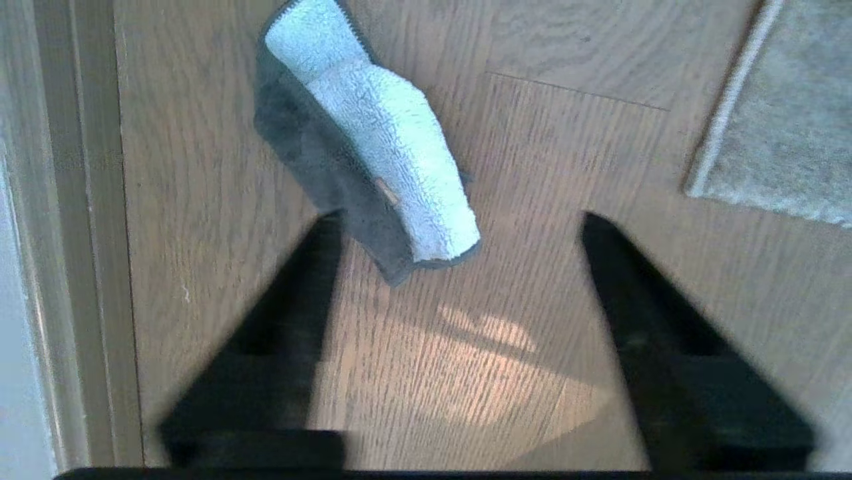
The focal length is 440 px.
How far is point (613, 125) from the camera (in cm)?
29.0
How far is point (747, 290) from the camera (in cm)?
33.5
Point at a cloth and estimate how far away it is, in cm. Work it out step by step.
Position in the image: (347, 125)
Edges: (303, 187), (423, 94)
Span in the image = sqrt((423 - 303)**2 + (187 - 94)**2) = 152 px
True span ~ 9.7 cm
Depth = focal length * true span / span in the image = 440 * 9.7 / 152 = 28.1 cm
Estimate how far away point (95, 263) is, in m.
0.304
